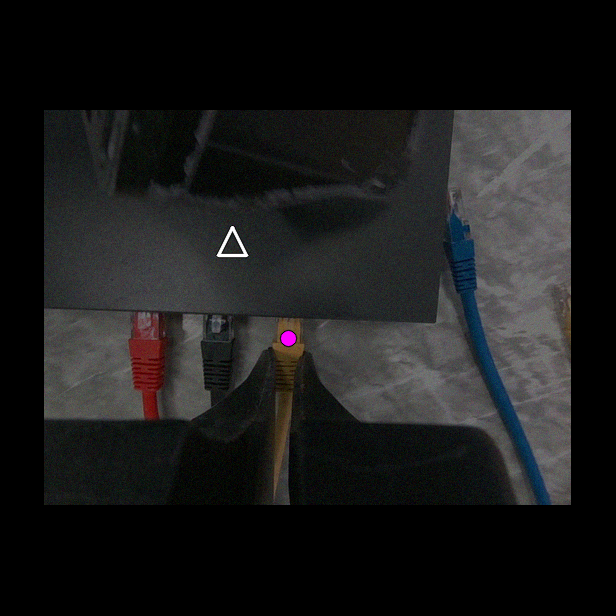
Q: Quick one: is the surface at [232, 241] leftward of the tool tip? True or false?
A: true
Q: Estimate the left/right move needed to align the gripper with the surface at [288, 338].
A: right by 0.1cm
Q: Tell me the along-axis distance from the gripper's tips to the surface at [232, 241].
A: 2.0cm
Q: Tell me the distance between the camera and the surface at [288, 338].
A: 14.2cm
